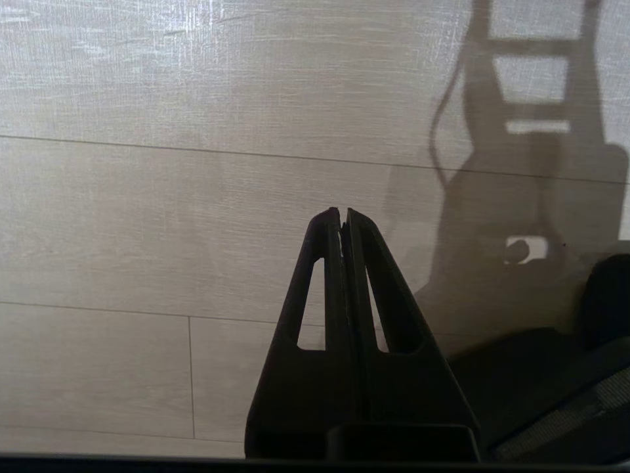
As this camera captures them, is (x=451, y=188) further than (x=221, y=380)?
No

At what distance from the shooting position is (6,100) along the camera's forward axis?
0.406 metres

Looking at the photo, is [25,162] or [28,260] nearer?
[25,162]

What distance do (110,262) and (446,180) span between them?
375 millimetres

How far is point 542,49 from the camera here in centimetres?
39.6

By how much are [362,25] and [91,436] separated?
61.1 centimetres

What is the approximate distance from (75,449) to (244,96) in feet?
1.749

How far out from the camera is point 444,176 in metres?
0.440

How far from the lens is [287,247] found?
466 mm

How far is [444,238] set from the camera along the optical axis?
46.5 cm

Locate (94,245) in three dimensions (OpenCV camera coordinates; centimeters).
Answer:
(-24.4, 1.0, 46.4)

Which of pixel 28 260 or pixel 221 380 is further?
pixel 221 380

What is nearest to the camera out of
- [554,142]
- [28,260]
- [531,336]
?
[554,142]

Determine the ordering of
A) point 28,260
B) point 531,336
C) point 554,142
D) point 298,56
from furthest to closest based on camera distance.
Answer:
point 531,336 > point 28,260 > point 554,142 > point 298,56

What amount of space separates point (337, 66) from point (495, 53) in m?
0.145

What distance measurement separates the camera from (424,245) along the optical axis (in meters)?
0.468

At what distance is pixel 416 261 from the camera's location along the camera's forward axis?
47.5 centimetres

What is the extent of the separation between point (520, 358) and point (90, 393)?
53.3 centimetres

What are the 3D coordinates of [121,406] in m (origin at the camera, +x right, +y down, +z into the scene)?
(-0.256, 0.224, 0.551)

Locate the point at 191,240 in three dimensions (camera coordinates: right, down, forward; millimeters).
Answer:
(-134, 4, 462)

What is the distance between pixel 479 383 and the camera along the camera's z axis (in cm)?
47.2

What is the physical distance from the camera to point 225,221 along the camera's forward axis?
454 mm

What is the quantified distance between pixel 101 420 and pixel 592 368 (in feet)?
1.866
